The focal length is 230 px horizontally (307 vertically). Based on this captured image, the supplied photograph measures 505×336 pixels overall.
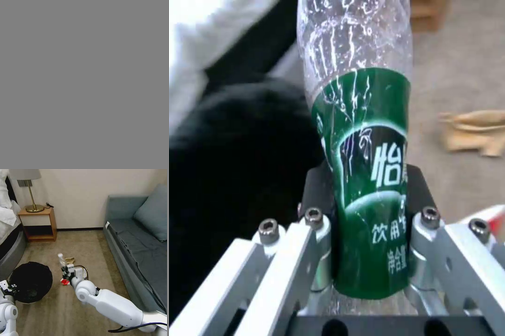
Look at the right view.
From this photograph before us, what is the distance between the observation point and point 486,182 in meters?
0.545

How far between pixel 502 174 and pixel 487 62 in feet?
1.217

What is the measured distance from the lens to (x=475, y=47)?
81.9 centimetres

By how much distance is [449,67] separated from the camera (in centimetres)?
80.7

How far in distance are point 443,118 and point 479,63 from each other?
235 mm

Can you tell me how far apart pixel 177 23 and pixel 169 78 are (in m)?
0.093

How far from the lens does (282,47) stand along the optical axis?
80.8cm

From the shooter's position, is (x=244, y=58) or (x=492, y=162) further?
(x=244, y=58)

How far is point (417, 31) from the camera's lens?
99.4 cm

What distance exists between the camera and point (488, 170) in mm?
558

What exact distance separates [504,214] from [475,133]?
174mm

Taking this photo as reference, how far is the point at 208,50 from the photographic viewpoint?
578 mm

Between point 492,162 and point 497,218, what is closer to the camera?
point 497,218

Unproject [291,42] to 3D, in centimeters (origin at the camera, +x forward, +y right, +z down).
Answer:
(83.5, -16.6, -34.6)

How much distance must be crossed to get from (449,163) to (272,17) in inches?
25.74

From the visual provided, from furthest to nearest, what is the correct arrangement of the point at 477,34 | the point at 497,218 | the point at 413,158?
the point at 477,34 → the point at 413,158 → the point at 497,218

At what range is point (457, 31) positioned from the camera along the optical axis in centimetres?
90.3

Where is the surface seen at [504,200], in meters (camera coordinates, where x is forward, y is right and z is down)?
(0.509, 0.379, 0.056)

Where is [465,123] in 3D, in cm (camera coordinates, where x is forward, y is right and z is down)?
(60.4, 34.4, -8.9)

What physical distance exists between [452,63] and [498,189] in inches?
17.04

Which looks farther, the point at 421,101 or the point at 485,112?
the point at 421,101

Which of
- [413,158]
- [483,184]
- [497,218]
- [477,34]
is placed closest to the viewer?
[497,218]

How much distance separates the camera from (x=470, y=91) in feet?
2.345
